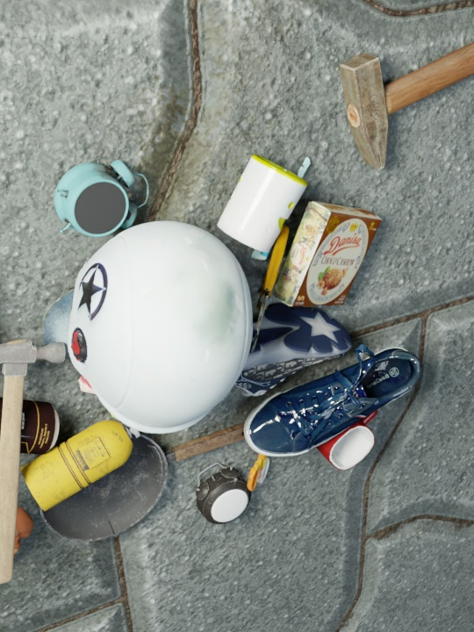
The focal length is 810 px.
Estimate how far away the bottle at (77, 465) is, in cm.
111.4
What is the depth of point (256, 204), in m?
1.032
